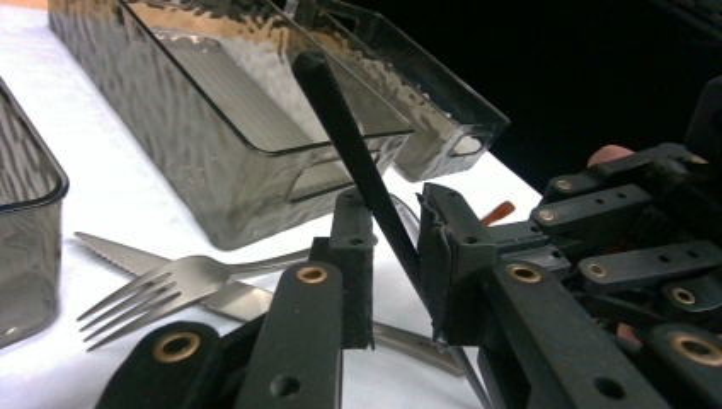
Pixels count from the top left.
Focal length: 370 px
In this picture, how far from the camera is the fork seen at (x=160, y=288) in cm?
16.9 centimetres.
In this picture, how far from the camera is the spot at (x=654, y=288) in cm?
11.7 centimetres.
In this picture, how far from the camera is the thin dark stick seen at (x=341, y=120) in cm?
7.8 centimetres.
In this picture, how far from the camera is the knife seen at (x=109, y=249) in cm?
18.1 centimetres.
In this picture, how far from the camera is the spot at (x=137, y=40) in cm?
21.3 centimetres.
